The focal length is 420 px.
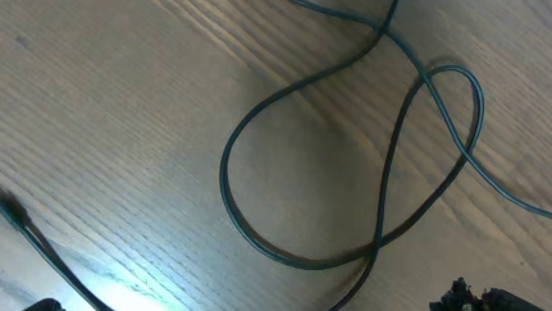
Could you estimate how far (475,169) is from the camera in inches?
13.67

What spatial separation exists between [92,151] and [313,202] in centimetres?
17.1

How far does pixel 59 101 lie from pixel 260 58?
155 millimetres

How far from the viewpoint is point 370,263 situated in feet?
1.065

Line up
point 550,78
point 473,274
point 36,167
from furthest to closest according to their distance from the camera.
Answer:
point 550,78
point 473,274
point 36,167

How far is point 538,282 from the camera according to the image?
1.135 ft

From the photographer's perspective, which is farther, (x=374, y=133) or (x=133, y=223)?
(x=374, y=133)

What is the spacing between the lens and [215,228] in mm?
316

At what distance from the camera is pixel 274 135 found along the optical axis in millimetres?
328

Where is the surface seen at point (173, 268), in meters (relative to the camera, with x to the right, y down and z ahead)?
(-0.077, 0.085, 0.309)

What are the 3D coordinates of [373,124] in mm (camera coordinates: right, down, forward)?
(79, -25, 339)

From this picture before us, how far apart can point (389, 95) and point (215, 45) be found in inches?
5.73

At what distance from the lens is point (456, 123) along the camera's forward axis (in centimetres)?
34.9

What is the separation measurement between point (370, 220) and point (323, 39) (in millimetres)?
151

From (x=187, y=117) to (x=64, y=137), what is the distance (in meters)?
0.091

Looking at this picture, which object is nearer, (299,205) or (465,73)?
(299,205)

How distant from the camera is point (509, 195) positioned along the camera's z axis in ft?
1.087

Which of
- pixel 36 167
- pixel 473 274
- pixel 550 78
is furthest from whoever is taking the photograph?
pixel 550 78

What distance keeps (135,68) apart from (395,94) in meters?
0.207

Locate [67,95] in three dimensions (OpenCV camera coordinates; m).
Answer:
(-0.156, -0.045, 0.310)

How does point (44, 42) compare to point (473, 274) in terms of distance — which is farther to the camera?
point (473, 274)

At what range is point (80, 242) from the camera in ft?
0.990

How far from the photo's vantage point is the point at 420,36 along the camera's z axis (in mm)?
351
